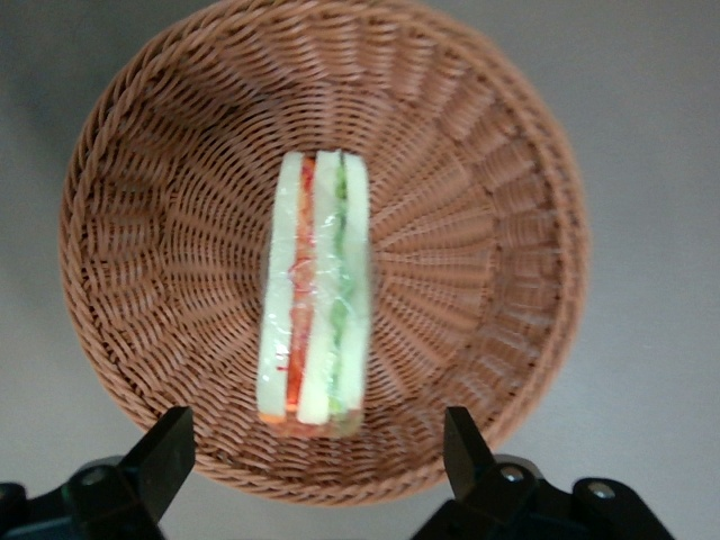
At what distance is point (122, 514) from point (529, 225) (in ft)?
0.785

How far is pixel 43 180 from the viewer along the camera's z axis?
0.293 metres

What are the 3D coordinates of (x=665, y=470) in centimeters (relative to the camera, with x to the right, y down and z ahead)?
(22.4, 14.4, 32.1)

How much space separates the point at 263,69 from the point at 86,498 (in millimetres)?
227

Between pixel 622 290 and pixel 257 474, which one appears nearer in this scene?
pixel 257 474

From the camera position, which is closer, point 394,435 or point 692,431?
point 394,435

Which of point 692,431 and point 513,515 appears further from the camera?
point 692,431

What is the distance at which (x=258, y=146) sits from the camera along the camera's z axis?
0.902 ft

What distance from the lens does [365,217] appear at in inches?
9.82

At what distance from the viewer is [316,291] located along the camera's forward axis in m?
0.221

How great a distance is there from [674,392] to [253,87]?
1.154 feet

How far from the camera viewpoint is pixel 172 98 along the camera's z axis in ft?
0.794

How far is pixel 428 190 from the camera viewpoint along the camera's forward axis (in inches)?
11.00

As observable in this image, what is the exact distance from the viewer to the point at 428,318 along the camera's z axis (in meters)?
0.294

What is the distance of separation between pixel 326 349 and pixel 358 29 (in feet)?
0.555

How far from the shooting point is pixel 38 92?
0.927ft

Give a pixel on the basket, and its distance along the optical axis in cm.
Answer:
(114, 181), 25.1 cm

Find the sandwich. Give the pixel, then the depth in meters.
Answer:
(316, 293), 0.220 meters

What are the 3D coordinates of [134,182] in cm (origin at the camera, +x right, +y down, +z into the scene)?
(-13.7, -5.6, 26.0)
